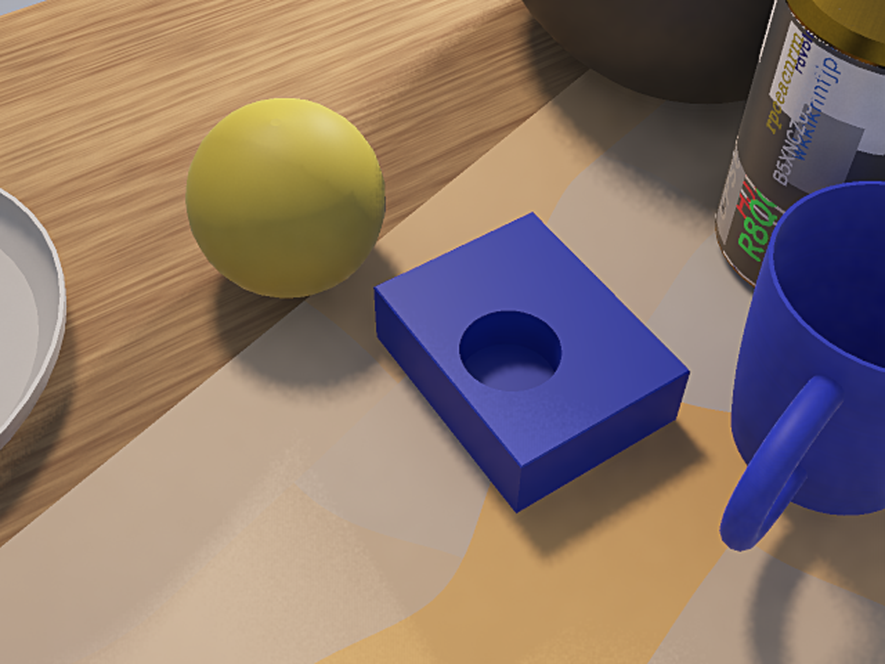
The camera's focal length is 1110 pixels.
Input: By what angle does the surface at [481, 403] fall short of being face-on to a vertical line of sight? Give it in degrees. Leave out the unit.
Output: 1
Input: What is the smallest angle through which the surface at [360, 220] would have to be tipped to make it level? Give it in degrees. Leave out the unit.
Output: 76
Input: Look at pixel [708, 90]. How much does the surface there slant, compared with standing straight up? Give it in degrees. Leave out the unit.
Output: 35
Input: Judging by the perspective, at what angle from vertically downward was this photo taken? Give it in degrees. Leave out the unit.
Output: 39
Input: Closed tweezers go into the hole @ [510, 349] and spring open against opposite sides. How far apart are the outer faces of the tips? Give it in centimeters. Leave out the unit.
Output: 3
